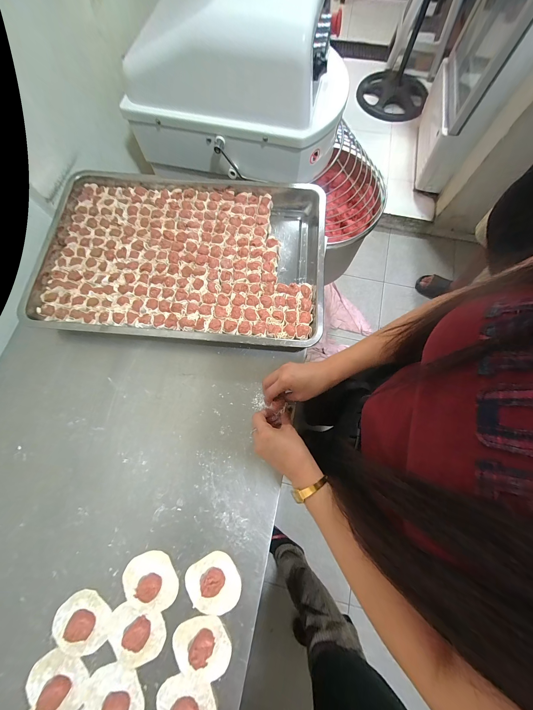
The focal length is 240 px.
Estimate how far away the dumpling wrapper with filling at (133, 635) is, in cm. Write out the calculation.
Opposite edges: (133, 604), (133, 668)
Physical size: about 9.5 cm
Size in pixels = 668 - 604 = 64 px
Distance = focal length * physical size / size in pixels = 240 * 9.5 / 64 = 35.6 cm
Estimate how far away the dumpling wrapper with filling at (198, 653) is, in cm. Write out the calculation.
Opposite edges: (209, 615), (210, 682)
Physical size: about 10.0 cm
Size in pixels = sqrt((210 - 209)^2 + (682 - 615)^2) = 67 px
Distance = focal length * physical size / size in pixels = 240 * 10.0 / 67 = 35.8 cm
